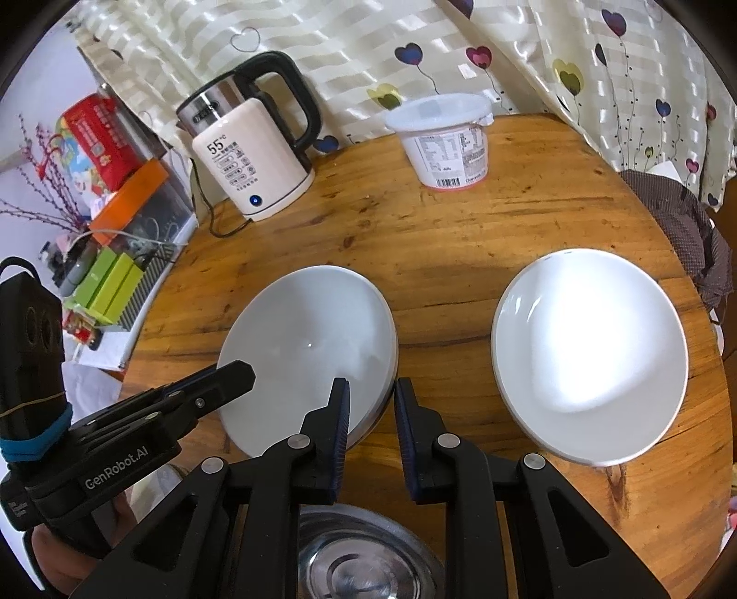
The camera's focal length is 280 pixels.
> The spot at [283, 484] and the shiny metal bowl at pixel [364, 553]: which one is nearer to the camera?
spot at [283, 484]
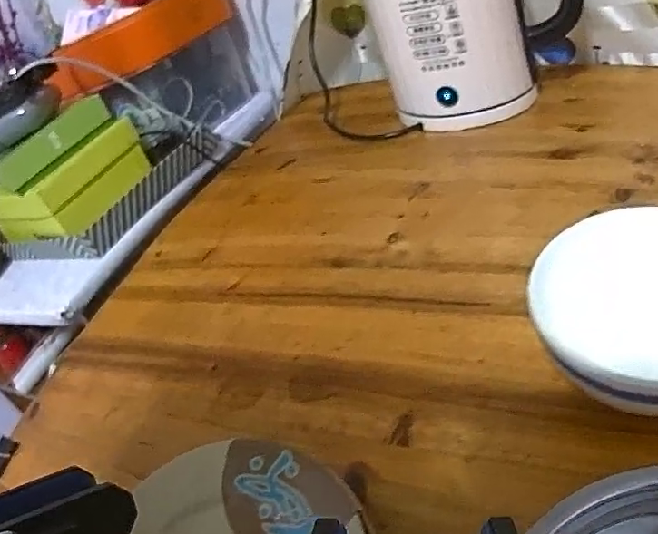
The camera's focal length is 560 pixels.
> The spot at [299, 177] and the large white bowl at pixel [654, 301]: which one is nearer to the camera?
large white bowl at pixel [654, 301]
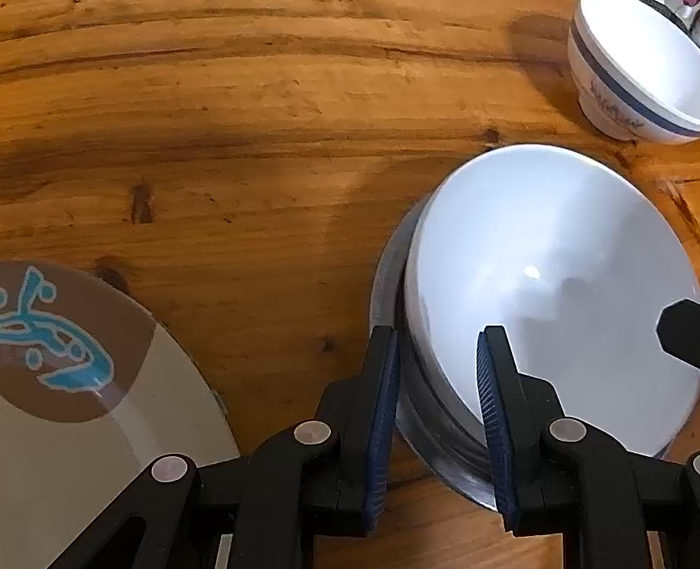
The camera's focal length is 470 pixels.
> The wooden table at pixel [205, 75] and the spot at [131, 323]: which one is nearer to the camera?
spot at [131, 323]
